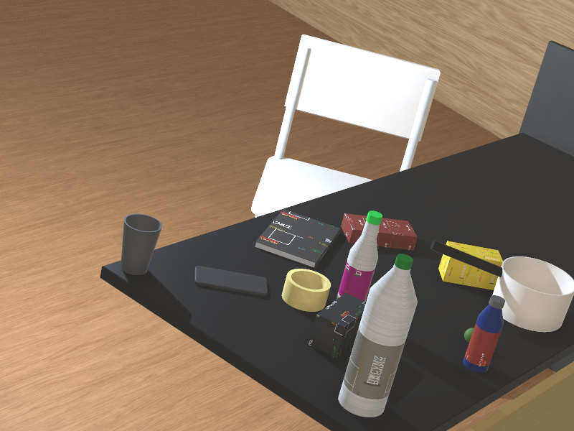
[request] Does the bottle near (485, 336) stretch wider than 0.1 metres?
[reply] No.
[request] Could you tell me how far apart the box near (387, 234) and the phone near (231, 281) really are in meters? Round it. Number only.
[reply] 0.5
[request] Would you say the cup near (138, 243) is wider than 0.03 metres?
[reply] Yes.
